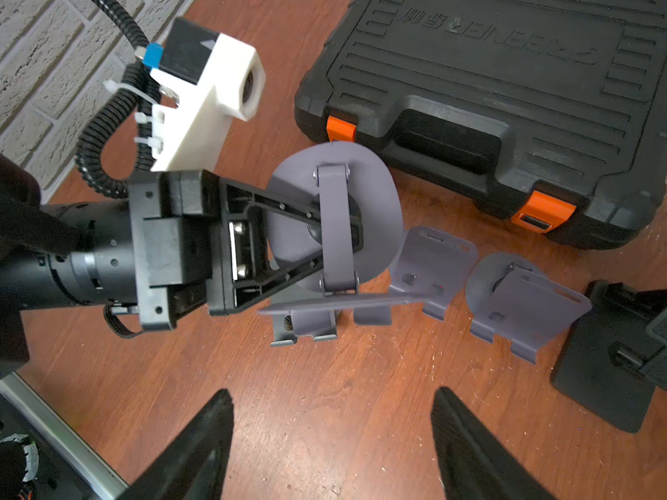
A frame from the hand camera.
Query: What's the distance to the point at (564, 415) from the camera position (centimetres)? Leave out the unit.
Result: 26.7
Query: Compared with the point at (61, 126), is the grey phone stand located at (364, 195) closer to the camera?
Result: yes
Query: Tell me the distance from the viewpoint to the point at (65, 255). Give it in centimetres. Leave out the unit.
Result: 12.8
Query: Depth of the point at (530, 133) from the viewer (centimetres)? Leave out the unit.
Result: 26.6
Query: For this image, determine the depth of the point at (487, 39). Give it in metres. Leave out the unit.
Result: 0.301
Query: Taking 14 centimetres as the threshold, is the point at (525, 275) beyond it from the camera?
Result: yes
